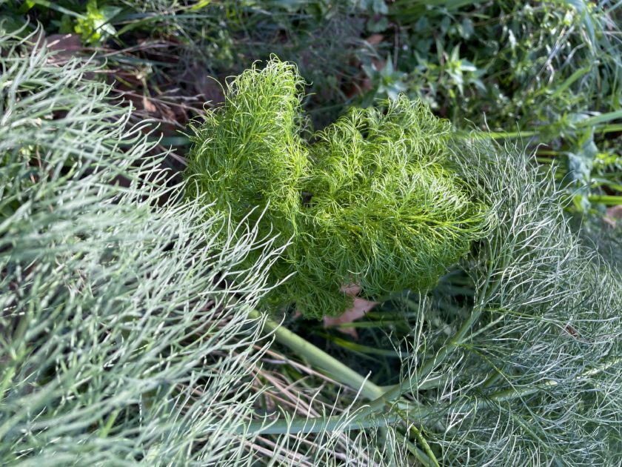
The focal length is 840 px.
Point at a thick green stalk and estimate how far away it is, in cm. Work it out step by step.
Pixel: (321, 359)
Edges: (249, 313), (379, 396)
Size in pixels = √((379 - 249)² + (396 - 313)²) = 154 px
True size ≈ 13.4 cm
Distance = focal length · true size / size in pixels = 840 · 13.4 / 154 = 73.1 cm
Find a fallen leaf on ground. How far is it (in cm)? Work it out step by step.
Pixel: (350, 312)
Edges: (338, 330), (360, 287)
Size in pixels = √((360 - 338)² + (330 - 287)²) = 48 px
True size ≈ 4.7 cm
Distance = focal length · true size / size in pixels = 840 · 4.7 / 48 = 82.2 cm
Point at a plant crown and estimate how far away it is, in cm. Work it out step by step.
Pixel: (335, 189)
Edges: (195, 127), (466, 251)
Size in pixels = √((466 - 195)² + (251 - 127)²) = 298 px
True size ≈ 22.6 cm
Distance = focal length · true size / size in pixels = 840 · 22.6 / 298 = 63.7 cm
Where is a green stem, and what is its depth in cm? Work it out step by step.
Pixel: (313, 424)
Edges: (214, 428), (399, 419)
Size in pixels = √((399 - 214)² + (428 - 419)²) = 185 px
True size ≈ 14.5 cm
Distance = focal length · true size / size in pixels = 840 · 14.5 / 185 = 65.8 cm
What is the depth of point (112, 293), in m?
0.53
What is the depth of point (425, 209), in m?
0.63
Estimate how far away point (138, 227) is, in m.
0.55
